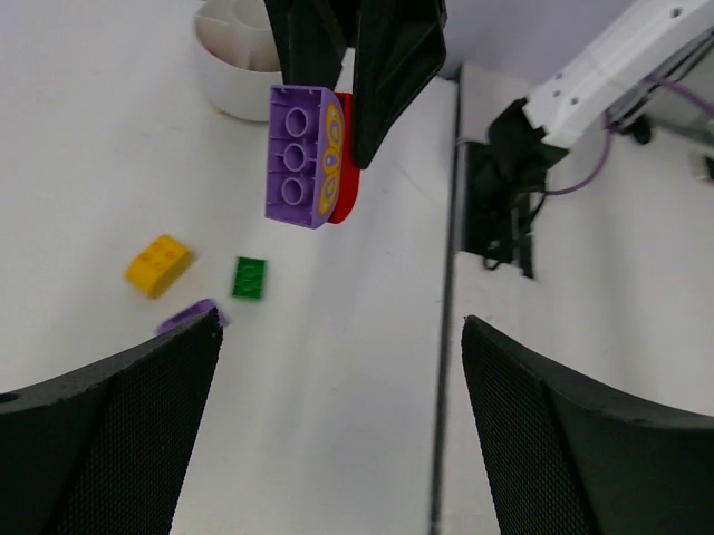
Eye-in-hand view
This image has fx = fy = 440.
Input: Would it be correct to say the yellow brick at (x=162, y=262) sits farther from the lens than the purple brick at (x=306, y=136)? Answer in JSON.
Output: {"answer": "yes"}
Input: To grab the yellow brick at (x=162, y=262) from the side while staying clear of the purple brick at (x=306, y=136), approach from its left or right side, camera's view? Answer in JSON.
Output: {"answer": "left"}
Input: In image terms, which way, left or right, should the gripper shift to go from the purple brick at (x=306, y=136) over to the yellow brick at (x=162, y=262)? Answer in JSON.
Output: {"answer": "left"}
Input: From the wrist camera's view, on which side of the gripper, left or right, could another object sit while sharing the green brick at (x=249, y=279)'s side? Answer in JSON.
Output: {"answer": "left"}
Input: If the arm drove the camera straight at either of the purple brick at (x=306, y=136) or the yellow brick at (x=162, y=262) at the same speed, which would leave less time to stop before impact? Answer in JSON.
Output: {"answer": "the purple brick"}
